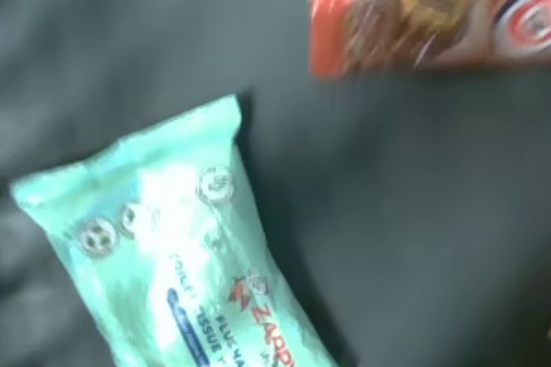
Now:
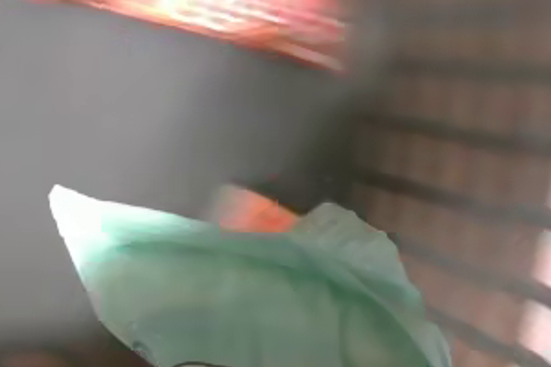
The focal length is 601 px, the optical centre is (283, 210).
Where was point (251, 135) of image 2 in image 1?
out of view
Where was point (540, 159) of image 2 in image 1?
out of view
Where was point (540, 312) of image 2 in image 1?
out of view
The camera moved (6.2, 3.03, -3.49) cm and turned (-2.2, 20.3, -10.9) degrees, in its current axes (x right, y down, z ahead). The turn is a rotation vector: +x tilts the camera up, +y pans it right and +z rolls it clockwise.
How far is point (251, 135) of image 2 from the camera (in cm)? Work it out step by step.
Same point in image 1: out of view, so can't triangulate
Depth by eye ≈ 35.5 cm
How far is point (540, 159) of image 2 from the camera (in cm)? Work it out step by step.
Same point in image 1: out of view, so can't triangulate
Depth by eye ≈ 28.4 cm
